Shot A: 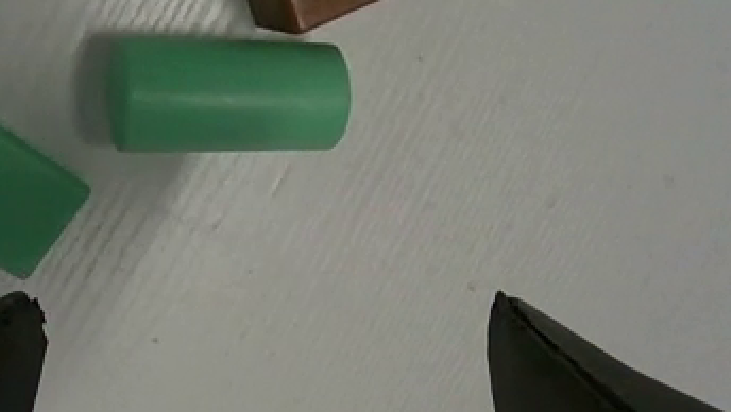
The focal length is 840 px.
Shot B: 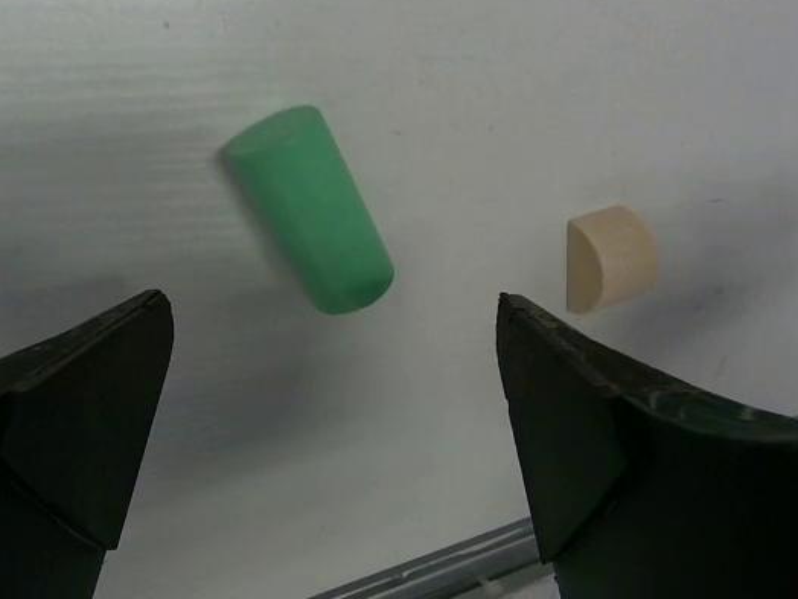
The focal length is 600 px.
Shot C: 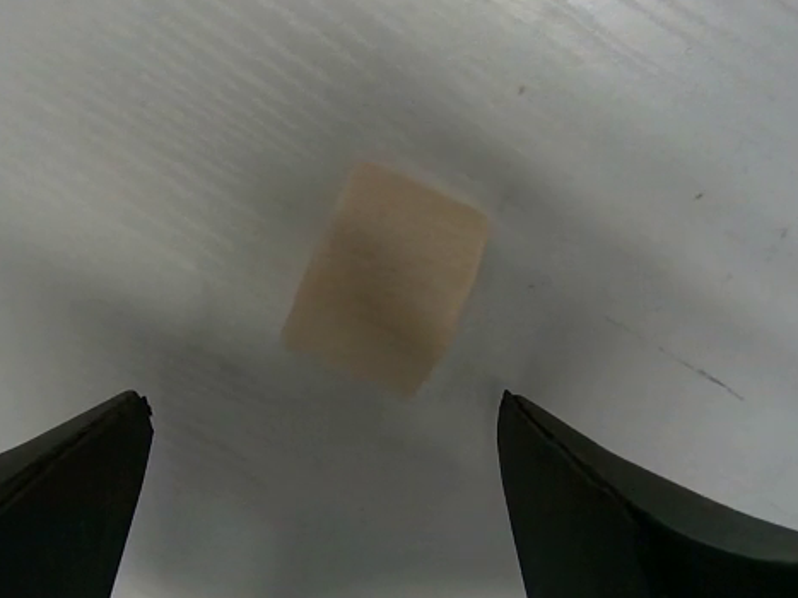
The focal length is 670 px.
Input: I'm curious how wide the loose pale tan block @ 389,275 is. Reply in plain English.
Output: About 2.8 cm across.
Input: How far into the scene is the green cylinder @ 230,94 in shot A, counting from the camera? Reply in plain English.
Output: I'd say 20.9 cm.
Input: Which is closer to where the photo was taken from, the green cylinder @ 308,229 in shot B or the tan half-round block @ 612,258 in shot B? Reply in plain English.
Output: The green cylinder.
